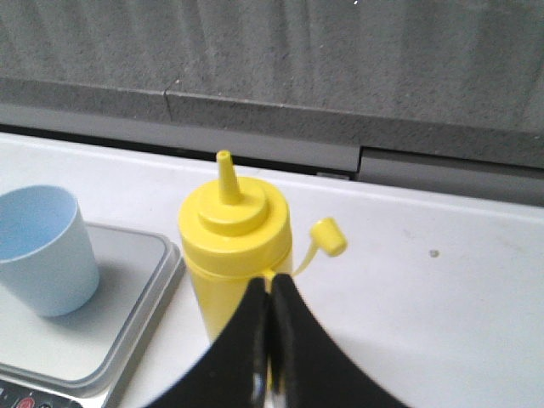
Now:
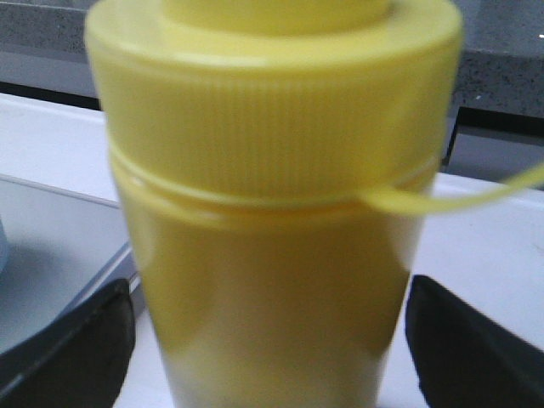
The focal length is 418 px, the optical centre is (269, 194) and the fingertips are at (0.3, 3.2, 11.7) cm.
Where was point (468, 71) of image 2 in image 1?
[359, 126]
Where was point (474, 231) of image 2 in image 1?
[369, 223]
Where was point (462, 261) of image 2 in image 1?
[360, 244]
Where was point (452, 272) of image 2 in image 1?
[353, 252]
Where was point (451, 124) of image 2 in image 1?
[356, 153]
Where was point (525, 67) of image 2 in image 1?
[391, 124]
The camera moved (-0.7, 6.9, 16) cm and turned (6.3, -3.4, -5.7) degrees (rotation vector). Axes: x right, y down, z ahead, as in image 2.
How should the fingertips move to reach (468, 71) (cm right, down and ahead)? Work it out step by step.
Match in image 1: (359, 126)
Lens distortion: small
Corrected for the turn = (359, 126) rotated by (-6.3, 3.4, 5.7) degrees = (388, 182)
Parallax in y = 182 - 71 = 111 px
Pixels from centre = 182 - 194 = -12 px
Depth = (focal length · move down - pixels from centre · move ahead) / parallax = (418 · 6.9 - (-12) · 16) / 111 = (2884.2 - (-192)) / 111 = 3076.2 / 111 = 27.7 cm
Right of the camera ≈ 13.0 cm
Down from the camera ≈ -8.0 cm
From the fingertips = (right, down, depth) - fingertips = (13.0, -8.0, 27.7) - (0.3, 3.2, 11.7) = (12.7, -11.2, 16.0) cm
Is that point where the fingertips would close? no
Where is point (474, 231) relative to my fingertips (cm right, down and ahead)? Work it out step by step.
Match in image 1: (369, 223)
Lens distortion: small
Corrected for the turn = (369, 223) rotated by (-6.3, 3.4, 5.7) degrees = (392, 282)
Parallax in x = 392 - 474 = -82 px
Pixels from centre = 392 - 269 = 123 px
Depth = (focal length · move right - pixels from centre · move ahead) / parallax = (418 · (-0.7) - 123 · 16) / (-82) = (-292.6 - 1968) / (-82) = -2260.6 / (-82) = 27.6 cm
Right of the camera = (x - centre x) · depth / focal length = (474 - 269) · 27.6 / 418 = 13.5 cm
Down from the camera = (y - centre y) · depth / focal length = (231 - 194) · 27.6 / 418 = 2.4 cm
From the fingertips = (right, down, depth) - fingertips = (13.5, 2.4, 27.6) - (0.3, 3.2, 11.7) = (13.2, -0.8, 15.9) cm
Is that point where the fingertips would close? no
